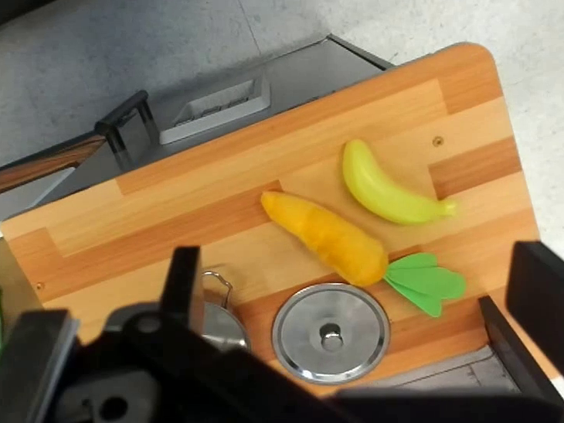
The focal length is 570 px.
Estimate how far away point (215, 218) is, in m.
0.444
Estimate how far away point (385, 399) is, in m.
0.095
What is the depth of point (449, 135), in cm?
42.2
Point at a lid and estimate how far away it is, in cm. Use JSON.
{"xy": [331, 334], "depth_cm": 45.9}
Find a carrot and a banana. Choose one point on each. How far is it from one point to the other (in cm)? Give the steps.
Carrot: at (335, 242), depth ≈ 41.1 cm
Banana: at (385, 195), depth ≈ 41.8 cm
Offset across the image ≈ 5.1 cm
Depth offset = 41.8 - 41.1 = 0.7 cm
Straight-line distance = √(offset across the image² + depth offset²) = √(5.1² + 0.7²) = 5.1 cm
